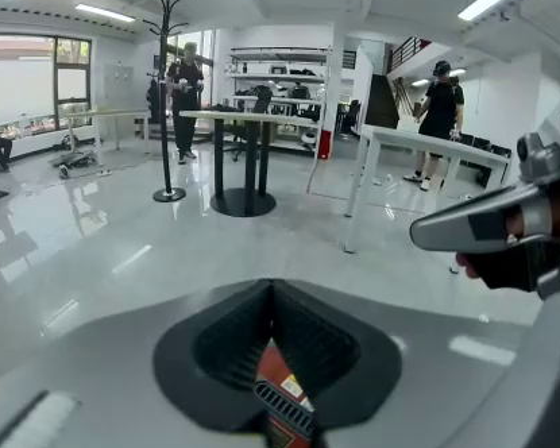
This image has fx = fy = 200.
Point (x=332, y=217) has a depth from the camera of 161 cm.
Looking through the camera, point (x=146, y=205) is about 146 cm away.
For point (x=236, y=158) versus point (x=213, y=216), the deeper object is point (x=236, y=158).
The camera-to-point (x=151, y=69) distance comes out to 388 cm.
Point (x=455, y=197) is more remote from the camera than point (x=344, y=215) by 68 cm.
